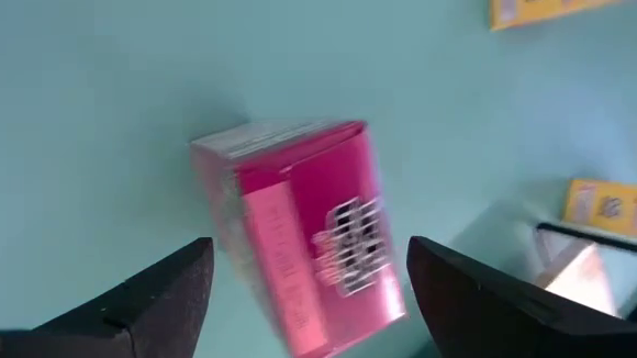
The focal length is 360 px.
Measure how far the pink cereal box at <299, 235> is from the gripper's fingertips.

1.1 cm

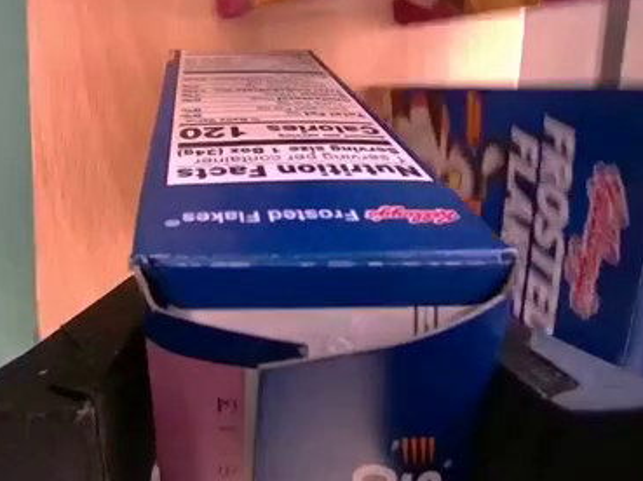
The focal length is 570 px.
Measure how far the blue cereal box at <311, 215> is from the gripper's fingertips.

4.0 cm

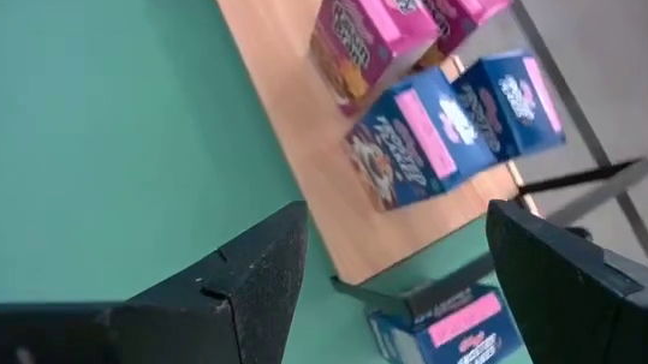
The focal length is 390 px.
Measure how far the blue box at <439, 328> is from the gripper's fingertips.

18.1 cm

